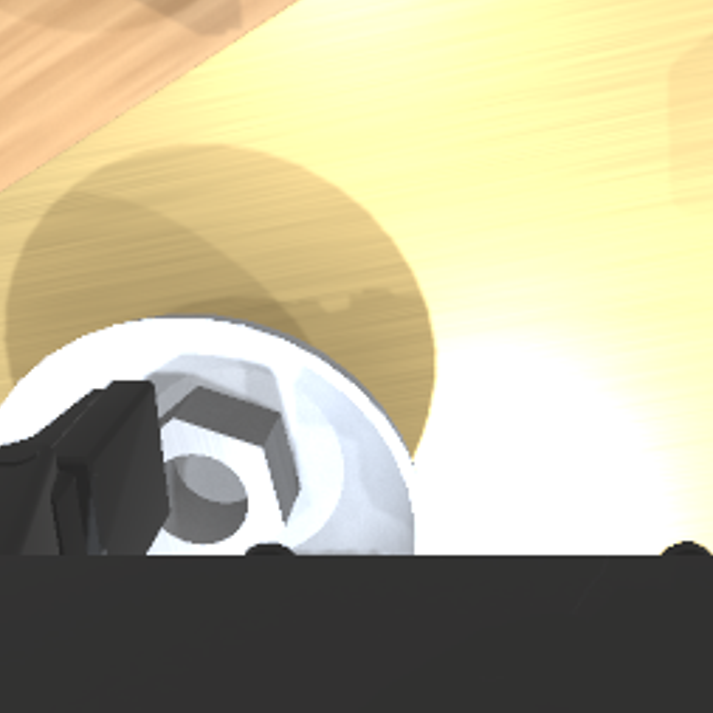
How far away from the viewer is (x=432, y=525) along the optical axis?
261 millimetres

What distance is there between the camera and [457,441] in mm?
250

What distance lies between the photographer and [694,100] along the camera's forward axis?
0.210m

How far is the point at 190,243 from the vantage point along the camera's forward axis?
0.790 ft

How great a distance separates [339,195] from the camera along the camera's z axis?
0.231m

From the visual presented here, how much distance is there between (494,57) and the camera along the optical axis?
0.213 m

